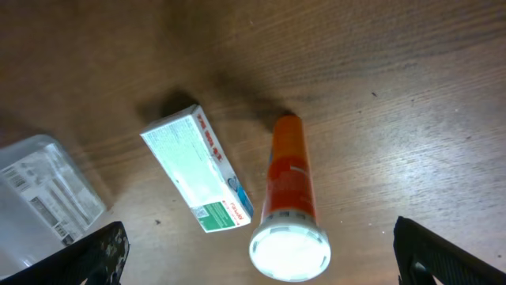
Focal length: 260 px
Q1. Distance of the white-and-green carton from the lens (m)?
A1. 0.214

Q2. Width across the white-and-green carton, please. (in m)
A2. 0.053

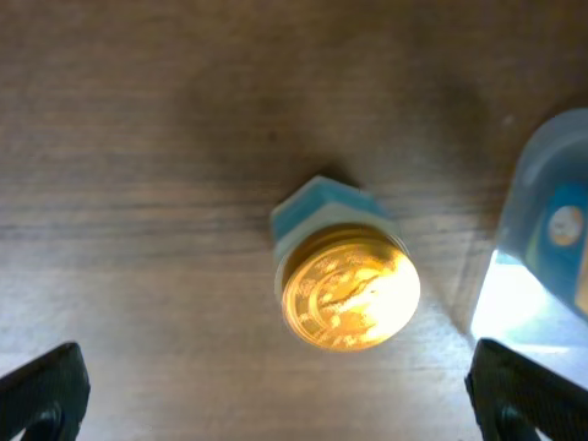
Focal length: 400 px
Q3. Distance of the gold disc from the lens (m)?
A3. 0.110

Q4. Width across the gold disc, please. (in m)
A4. 0.039

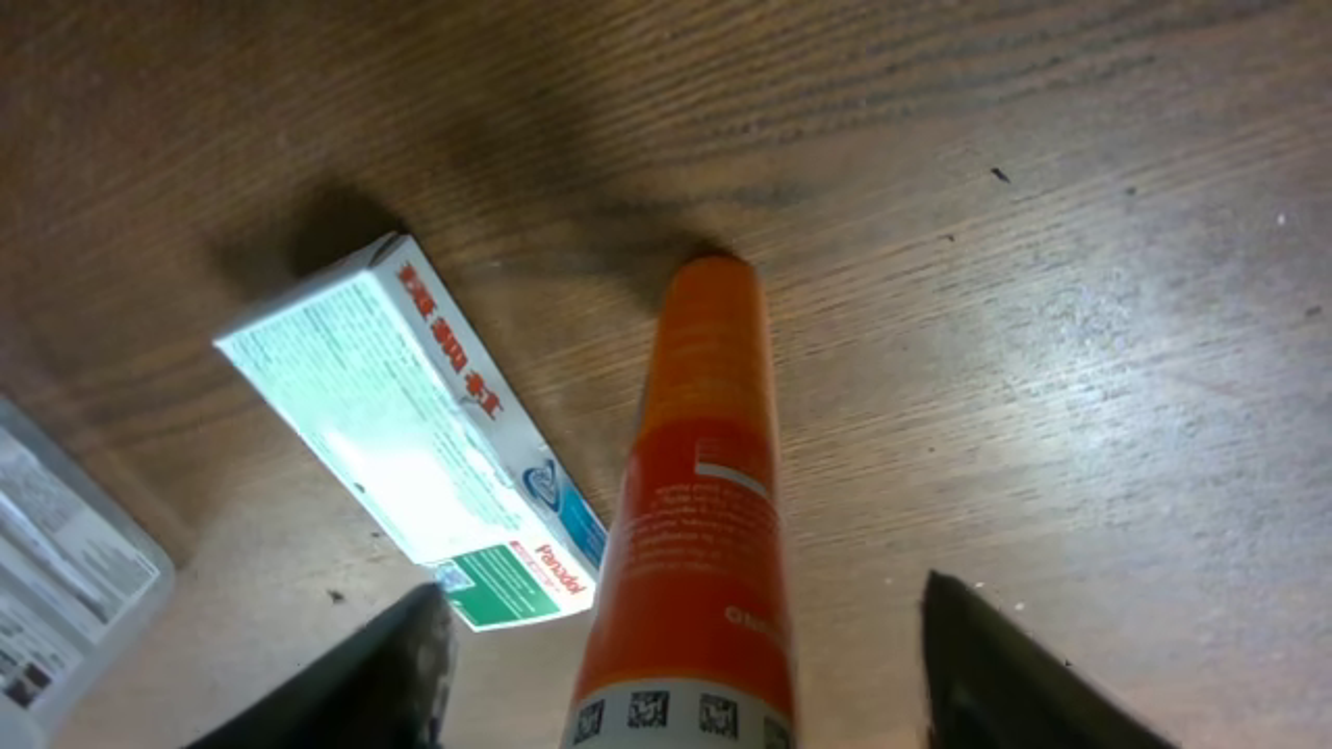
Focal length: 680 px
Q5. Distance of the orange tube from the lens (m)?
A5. 0.068

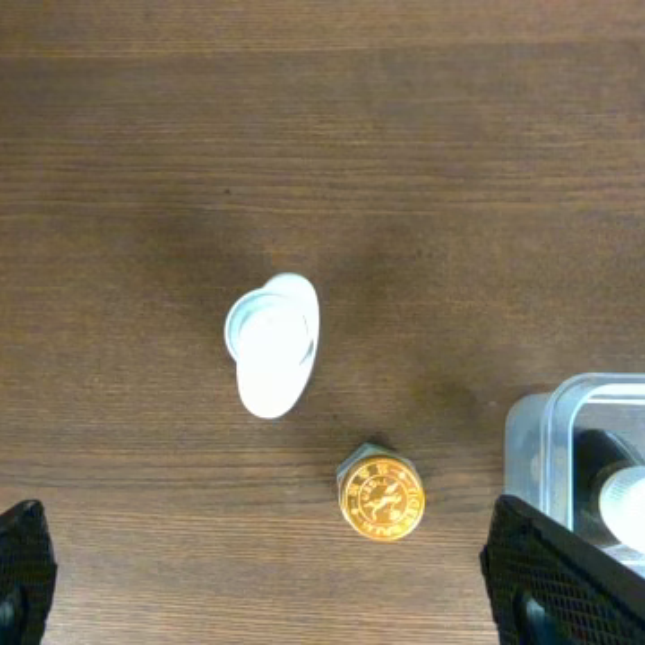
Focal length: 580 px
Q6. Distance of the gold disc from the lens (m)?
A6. 0.274

